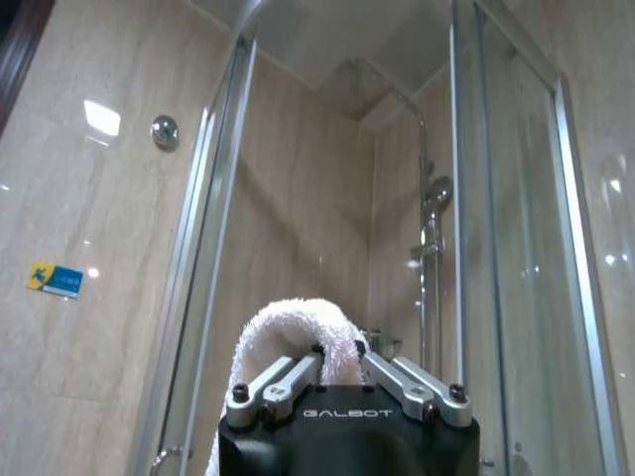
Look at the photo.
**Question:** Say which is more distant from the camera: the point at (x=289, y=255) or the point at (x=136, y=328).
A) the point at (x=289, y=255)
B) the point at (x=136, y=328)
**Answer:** A

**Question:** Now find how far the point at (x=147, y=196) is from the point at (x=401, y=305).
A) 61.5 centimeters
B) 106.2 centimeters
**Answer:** B

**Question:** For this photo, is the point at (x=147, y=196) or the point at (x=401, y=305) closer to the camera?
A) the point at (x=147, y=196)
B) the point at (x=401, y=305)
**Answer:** A

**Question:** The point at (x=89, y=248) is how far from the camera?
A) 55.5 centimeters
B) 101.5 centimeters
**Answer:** B

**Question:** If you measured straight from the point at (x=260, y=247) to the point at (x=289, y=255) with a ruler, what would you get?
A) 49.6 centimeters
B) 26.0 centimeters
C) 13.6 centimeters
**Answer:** C

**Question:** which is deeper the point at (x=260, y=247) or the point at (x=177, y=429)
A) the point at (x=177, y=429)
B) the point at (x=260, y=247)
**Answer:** B

